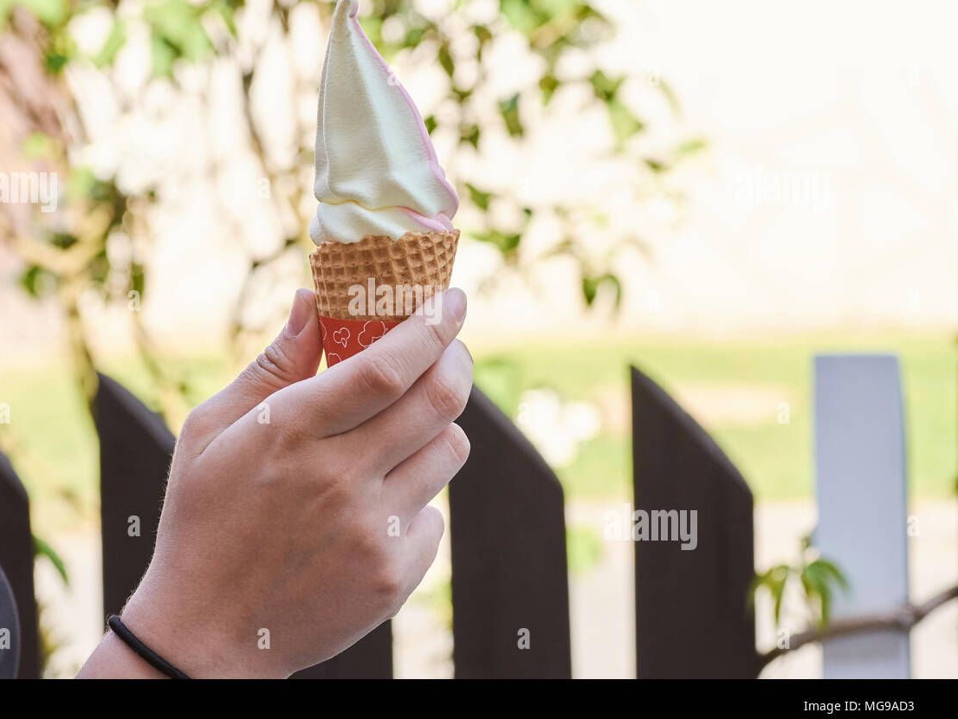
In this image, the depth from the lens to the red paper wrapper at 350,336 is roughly 55.2 centimeters.
